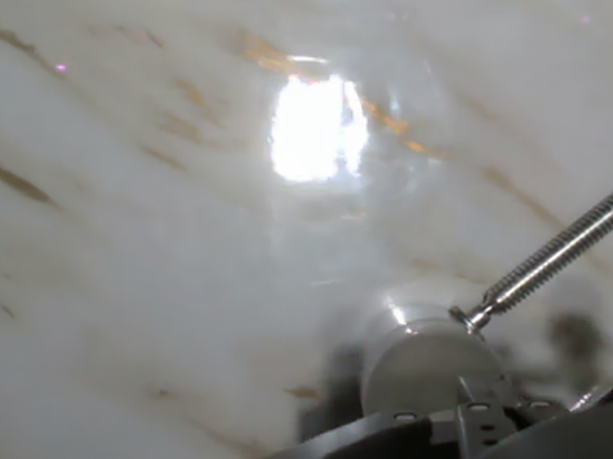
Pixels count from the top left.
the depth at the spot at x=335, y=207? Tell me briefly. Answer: Depth: 0.373 m.
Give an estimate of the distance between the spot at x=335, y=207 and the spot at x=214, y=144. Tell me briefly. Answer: About 0.072 m.
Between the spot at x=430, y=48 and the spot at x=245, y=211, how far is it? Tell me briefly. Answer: Straight line: 0.131 m.
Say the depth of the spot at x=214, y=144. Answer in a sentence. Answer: The camera is 0.377 m from the spot at x=214, y=144.
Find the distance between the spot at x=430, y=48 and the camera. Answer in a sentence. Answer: It's about 0.370 m away.
